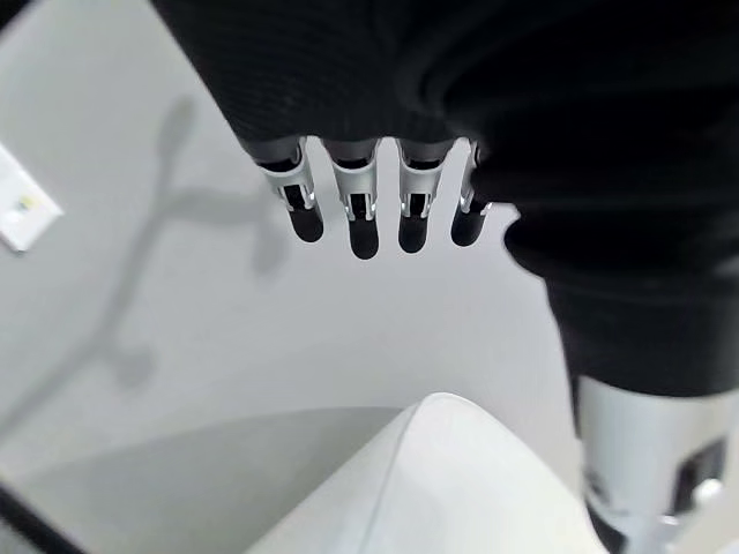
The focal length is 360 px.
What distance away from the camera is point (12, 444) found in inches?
19.22

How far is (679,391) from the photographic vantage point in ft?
0.22

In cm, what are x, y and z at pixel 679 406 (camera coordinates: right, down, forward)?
(5.6, 2.0, 6.7)

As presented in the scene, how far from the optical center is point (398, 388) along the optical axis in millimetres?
476

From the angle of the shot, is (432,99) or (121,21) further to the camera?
(121,21)

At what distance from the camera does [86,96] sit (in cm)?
42.8

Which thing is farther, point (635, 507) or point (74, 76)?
point (74, 76)

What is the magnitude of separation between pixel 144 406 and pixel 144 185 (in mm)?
288

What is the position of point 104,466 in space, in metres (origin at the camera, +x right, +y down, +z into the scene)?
(-0.376, 0.233, 0.498)

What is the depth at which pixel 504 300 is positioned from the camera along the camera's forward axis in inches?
18.31

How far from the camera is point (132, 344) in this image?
0.47 meters

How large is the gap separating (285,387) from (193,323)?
0.14 m

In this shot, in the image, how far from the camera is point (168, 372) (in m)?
0.48

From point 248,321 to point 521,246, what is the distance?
0.44 metres

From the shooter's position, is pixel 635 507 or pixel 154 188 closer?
pixel 635 507

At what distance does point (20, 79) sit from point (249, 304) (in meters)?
0.38

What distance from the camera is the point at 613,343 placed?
0.227ft

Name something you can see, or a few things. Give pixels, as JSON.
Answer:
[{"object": "sofa", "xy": [439, 485]}]
